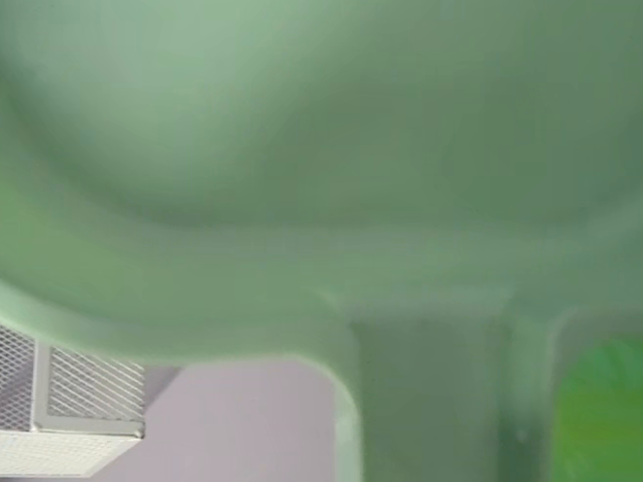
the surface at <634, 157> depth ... 4.4in.
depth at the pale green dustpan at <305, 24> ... 3.6in.
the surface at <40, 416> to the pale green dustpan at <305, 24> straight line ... 12.4in.
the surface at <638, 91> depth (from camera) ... 4.5in.
